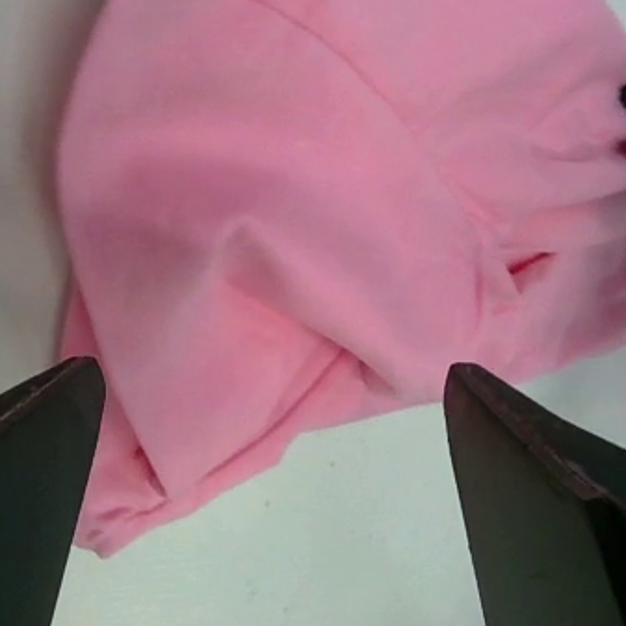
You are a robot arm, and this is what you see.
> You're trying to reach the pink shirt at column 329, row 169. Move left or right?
right
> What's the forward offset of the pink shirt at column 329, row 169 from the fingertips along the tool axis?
0.10 metres
